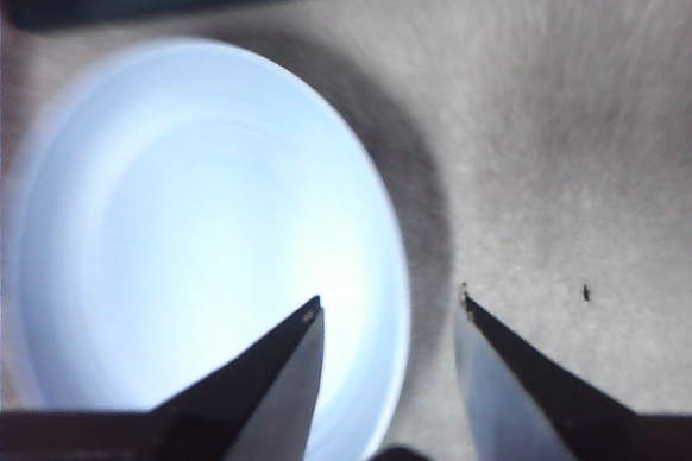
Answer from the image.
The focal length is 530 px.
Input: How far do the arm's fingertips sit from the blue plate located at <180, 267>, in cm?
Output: Distance from the claw tips to the blue plate located at <180, 267> is estimated at 15.5 cm.
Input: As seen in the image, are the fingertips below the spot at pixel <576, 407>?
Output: No.
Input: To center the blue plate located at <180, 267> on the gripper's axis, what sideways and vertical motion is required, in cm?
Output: The alignment correction needed for the blue plate located at <180, 267> in gripper coordinates is 9.6 cm left and 4.2 cm down.
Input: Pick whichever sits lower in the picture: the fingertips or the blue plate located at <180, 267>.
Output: In the picture, the fingertips appear lower than the blue plate located at <180, 267>.
